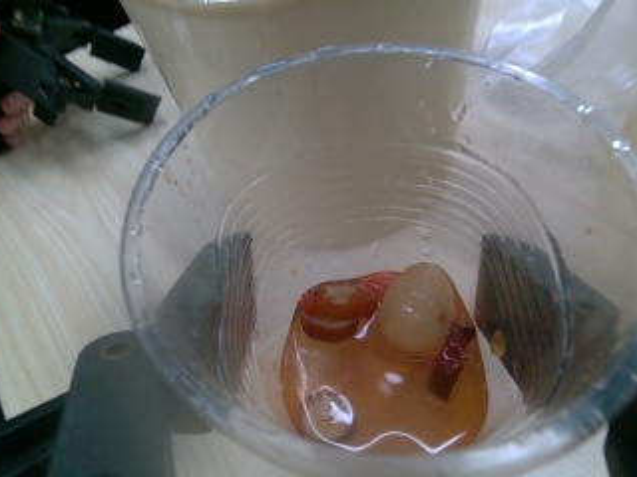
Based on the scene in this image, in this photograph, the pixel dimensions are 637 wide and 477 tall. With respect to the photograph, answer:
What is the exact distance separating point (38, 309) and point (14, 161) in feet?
0.511

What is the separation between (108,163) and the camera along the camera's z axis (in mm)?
306

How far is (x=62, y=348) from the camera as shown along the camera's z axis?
215 millimetres

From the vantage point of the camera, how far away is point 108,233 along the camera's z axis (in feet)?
0.856

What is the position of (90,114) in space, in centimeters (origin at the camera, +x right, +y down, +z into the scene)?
(-18.5, -10.1, 35.4)

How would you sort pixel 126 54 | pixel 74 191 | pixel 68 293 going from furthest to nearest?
1. pixel 126 54
2. pixel 74 191
3. pixel 68 293

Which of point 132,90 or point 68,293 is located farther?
point 132,90

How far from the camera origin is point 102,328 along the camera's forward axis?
0.218 meters

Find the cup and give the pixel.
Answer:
(383, 187)

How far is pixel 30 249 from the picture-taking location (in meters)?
0.265

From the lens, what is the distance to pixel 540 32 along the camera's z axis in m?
0.318

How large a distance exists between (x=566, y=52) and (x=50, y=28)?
0.367 metres

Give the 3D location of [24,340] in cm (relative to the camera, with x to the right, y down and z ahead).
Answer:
(-14.9, 5.2, 22.2)

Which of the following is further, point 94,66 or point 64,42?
point 94,66

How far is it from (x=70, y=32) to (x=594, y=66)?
37.9 cm

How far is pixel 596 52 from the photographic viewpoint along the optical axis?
290 mm

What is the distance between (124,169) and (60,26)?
0.127 meters

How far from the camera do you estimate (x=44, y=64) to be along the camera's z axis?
10.64 inches
